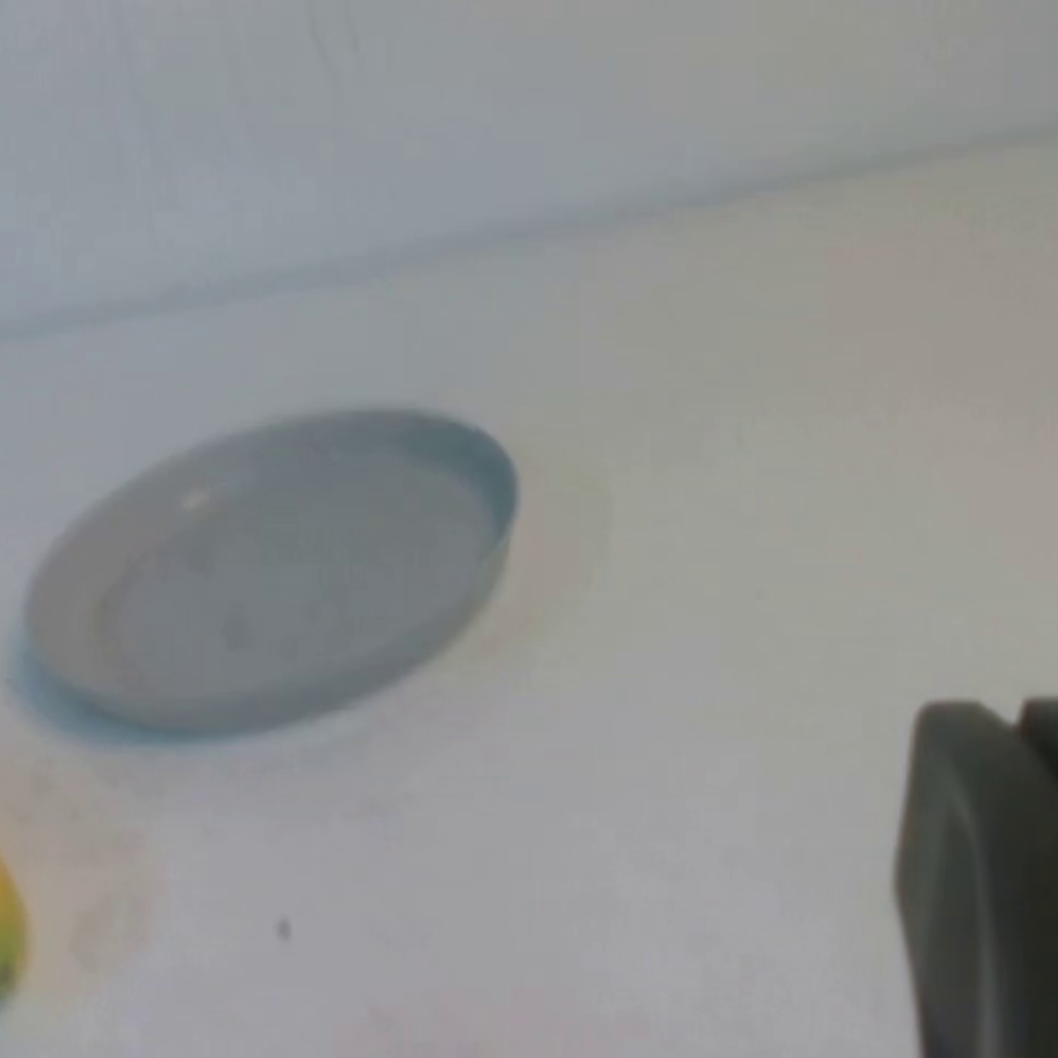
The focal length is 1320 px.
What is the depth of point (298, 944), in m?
0.34
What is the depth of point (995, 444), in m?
0.48
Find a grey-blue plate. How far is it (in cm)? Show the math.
Position in the image: (292, 563)
Endpoints: (31, 647), (516, 501)
Size in the image = √((516 - 31)² + (647 - 501)²) = 506 px
Real size ≈ 17.3 cm
Depth = focal length × real size / size in the image = 1320 × 17.3 / 506 = 45.1 cm
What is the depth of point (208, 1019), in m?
0.32
